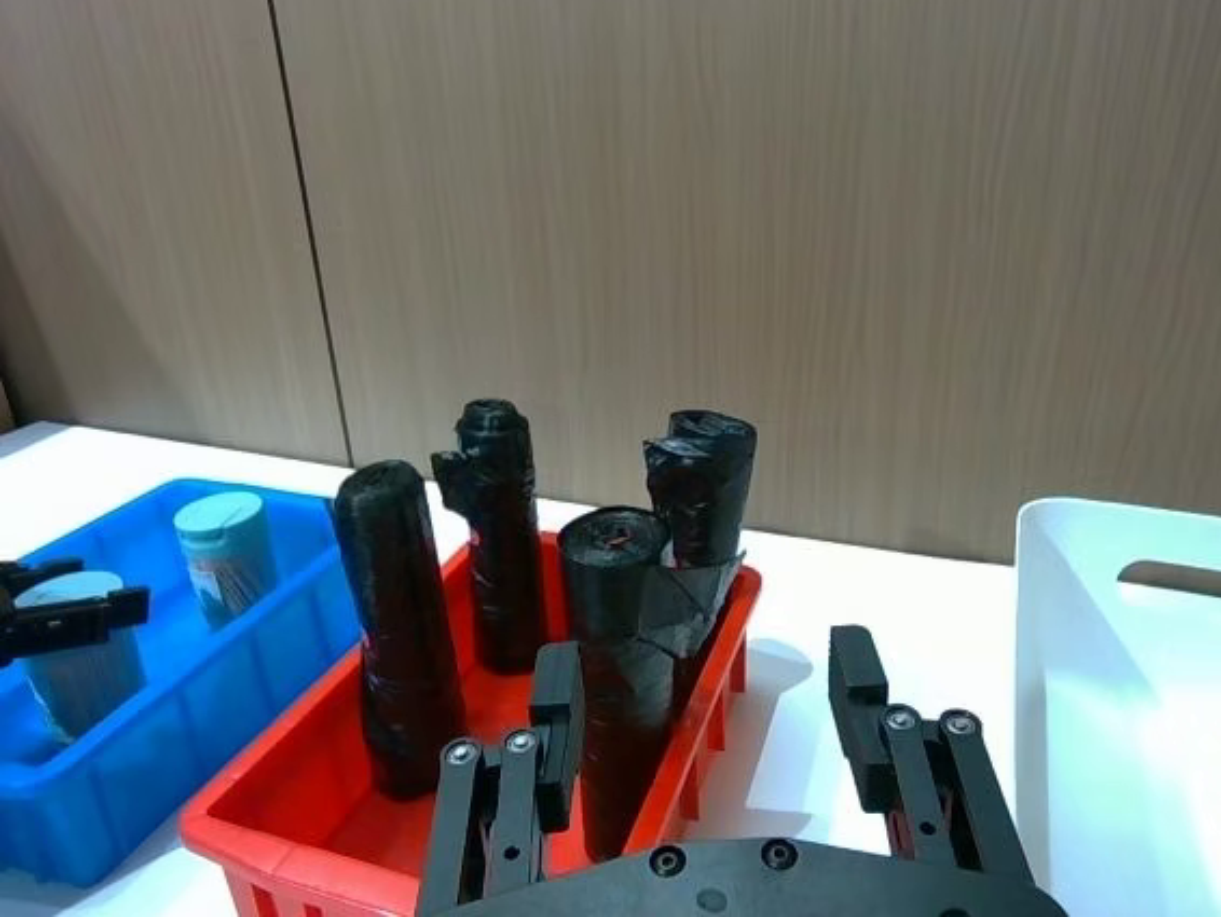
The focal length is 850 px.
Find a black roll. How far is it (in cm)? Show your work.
Position in the image: (410, 689)
Edges: (363, 634), (446, 622)
Apparent size = √((446 - 363)² + (634 - 622)²) = 84 px
Real size ≈ 3.6 cm
Distance from the camera = focal length · real size / apparent size = 850 · 3.6 / 84 = 36.4 cm
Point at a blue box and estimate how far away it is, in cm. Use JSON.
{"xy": [78, 803], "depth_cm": 35.1}
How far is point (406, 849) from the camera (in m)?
0.382
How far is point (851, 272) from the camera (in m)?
0.559
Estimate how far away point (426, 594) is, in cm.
37.9
